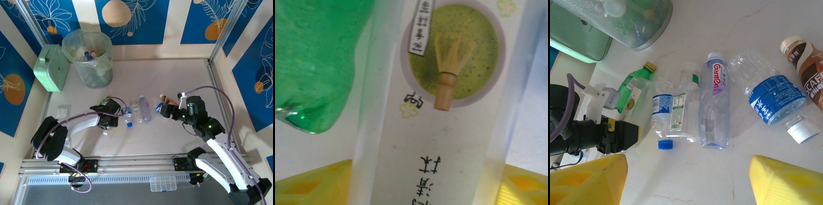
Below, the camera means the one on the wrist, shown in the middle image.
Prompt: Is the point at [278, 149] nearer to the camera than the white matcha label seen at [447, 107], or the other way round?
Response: The white matcha label seen at [447, 107]

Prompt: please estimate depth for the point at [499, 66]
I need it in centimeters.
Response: ~4.8cm

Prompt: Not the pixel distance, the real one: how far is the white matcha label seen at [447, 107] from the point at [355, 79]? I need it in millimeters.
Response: ~77mm

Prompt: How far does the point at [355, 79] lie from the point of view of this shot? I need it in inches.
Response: ~4.3in

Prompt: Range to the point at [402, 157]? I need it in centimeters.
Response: ~5.2cm

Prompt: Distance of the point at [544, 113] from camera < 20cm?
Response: Yep

